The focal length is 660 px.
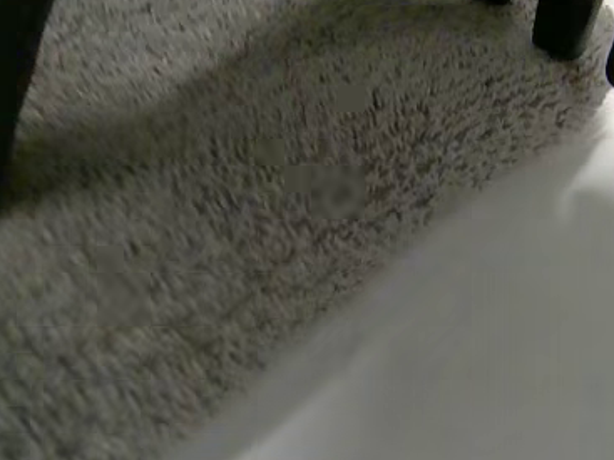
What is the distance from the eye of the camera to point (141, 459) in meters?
0.11

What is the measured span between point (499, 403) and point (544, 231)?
2.39 inches

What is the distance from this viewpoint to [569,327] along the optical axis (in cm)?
13.4

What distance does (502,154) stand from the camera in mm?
196

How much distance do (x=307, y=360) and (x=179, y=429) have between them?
0.03 meters

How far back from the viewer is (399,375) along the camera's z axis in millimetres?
120

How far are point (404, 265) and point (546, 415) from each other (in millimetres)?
56

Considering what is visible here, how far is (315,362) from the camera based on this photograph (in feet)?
0.42

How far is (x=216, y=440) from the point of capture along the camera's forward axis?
0.386 ft

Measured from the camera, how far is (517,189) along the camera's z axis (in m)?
0.18

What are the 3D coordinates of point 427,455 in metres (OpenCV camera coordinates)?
(0.020, 0.037, 0.106)

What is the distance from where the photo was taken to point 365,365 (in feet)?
0.40

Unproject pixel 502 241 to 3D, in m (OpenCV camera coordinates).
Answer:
(0.048, 0.003, 0.158)

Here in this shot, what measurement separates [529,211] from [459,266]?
3.4cm
